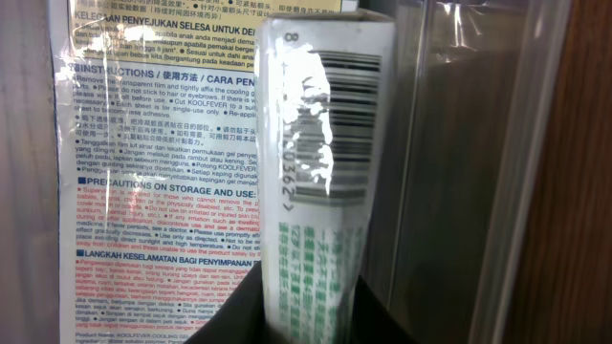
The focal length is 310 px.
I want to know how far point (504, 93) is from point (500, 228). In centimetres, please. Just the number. 6.9
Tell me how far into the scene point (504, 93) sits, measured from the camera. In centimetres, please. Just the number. 14.6
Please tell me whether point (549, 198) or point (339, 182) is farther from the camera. point (549, 198)
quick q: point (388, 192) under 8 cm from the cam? Nope
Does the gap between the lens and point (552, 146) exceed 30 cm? Nope
